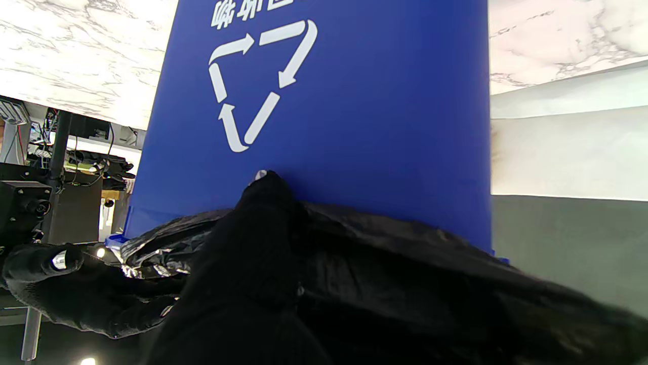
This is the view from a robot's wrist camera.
What's the range from the camera to the spot at (636, 234)?
Answer:
374 millimetres.
Find the real distance, not the image one, between the spot at (515, 230) and the spot at (636, 234).
Answer:
143 millimetres.
how far is the spot at (72, 233) from the spot at (535, 202) in real life
Answer:
1501 millimetres.
How far away does the spot at (515, 230) sit from the point where this was shot?
Answer:
478 millimetres.
Is the spot at (72, 233) set back farther from the camera than the spot at (535, 202)?
Answer:
Yes.
Would you say the spot at (95, 187) lies more than 3000 millimetres from where the camera is?
Answer:
No.
The spot at (147, 70) closer than the spot at (85, 313)?
Answer:
No.
